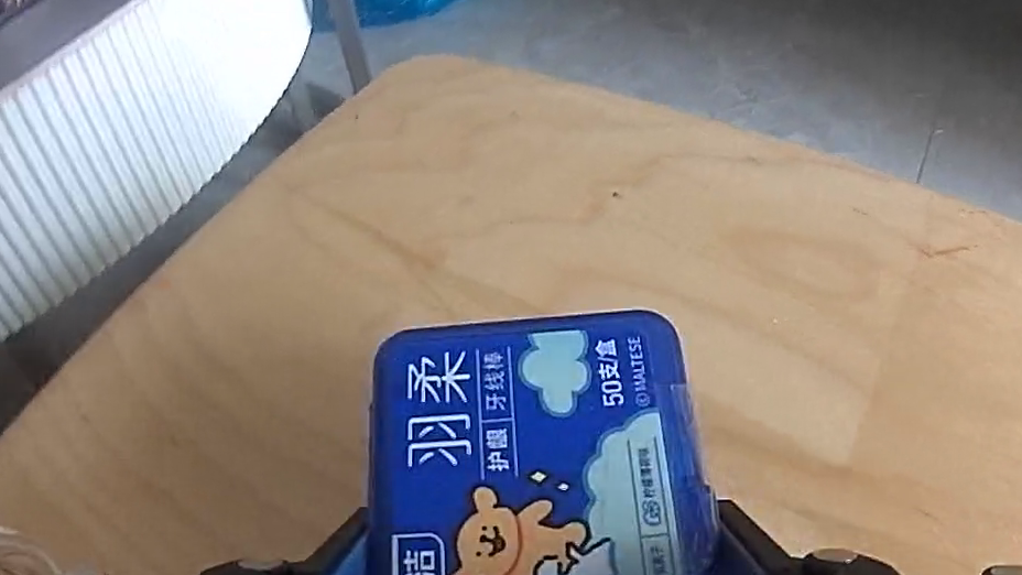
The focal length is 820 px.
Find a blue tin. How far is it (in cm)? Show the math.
Position in the image: (544, 521)
Endpoints: (370, 549), (717, 532)
Apparent size = √((717 - 370)² + (549 - 532)²) = 347 px
Physical size ≈ 5.0 cm
Distance from the camera = focal length · physical size / apparent size = 820 · 5.0 / 347 = 11.8 cm
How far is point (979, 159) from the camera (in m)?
0.804
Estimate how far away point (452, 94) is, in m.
0.298
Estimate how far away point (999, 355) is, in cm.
19.9
